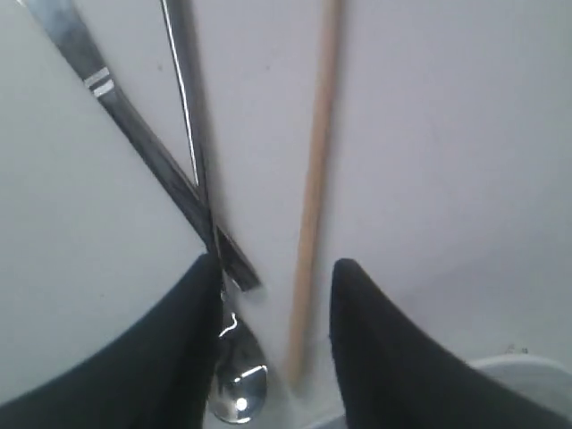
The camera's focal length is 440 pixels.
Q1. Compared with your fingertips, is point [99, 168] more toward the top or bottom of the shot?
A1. top

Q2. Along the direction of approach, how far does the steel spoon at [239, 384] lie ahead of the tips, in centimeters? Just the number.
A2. 6.8

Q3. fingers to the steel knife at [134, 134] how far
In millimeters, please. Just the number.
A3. 123

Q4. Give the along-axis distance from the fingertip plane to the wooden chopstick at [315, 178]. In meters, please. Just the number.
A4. 0.102

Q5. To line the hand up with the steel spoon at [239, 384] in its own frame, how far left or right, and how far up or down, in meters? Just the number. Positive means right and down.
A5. -0.022, 0.086

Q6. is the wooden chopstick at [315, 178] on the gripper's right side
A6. yes

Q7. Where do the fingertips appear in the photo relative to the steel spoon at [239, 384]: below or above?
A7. above

